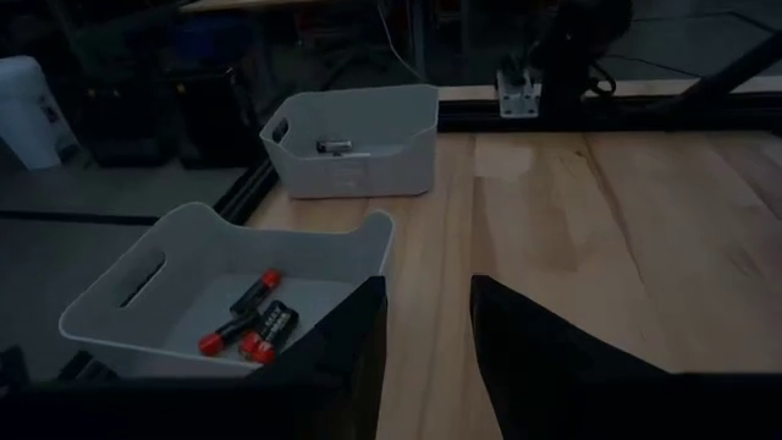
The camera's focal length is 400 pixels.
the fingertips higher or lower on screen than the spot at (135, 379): Higher.
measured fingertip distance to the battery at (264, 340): 8.9 inches.
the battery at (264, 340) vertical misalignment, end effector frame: Down by 5.0 inches.
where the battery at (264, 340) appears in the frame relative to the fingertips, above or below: Below.
